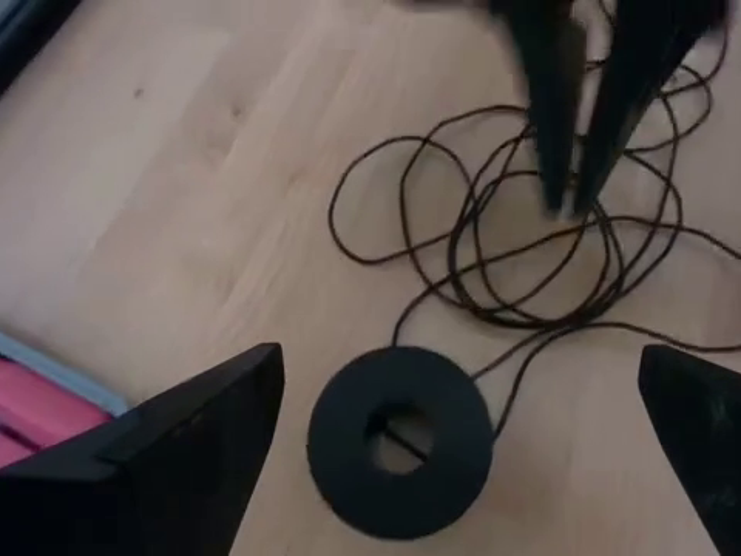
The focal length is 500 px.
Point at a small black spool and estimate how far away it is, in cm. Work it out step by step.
Location: (399, 507)
Opposite edges: (307, 443), (491, 443)
Size in pixels = 491 - 307 = 184 px
True size ≈ 6.6 cm
Depth = focal length * true size / size in pixels = 500 * 6.6 / 184 = 17.9 cm
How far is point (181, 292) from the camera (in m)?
0.249
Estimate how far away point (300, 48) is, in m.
0.310
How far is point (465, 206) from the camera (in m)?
0.251
